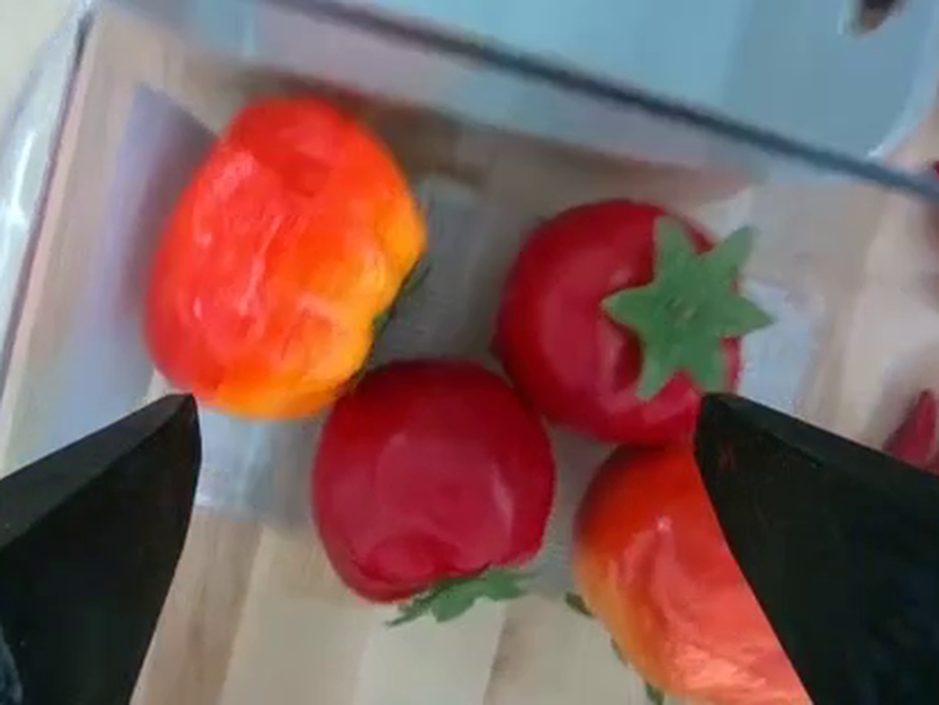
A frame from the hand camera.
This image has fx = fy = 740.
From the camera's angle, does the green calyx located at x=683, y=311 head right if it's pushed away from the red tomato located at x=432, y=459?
yes
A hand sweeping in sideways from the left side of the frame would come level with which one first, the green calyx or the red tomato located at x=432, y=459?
the red tomato
